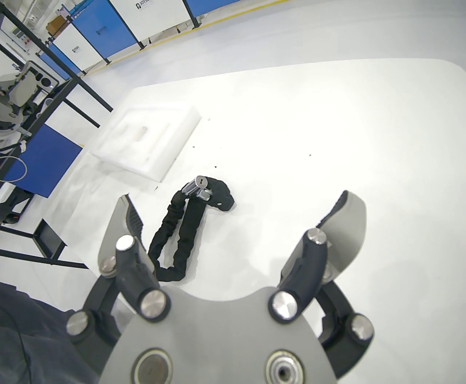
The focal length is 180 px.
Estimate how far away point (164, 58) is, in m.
2.67
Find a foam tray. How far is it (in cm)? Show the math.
Location: (152, 139)
Edge pixels: (123, 169), (164, 103)
Size in pixels = sqrt((164 - 123)^2 + (169 - 103)^2) = 78 px
Physical size: about 20.2 cm
Distance from the camera = focal length * physical size / size in pixels = 180 * 20.2 / 78 = 46.6 cm
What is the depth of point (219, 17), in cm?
249.4
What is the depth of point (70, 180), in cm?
58.0
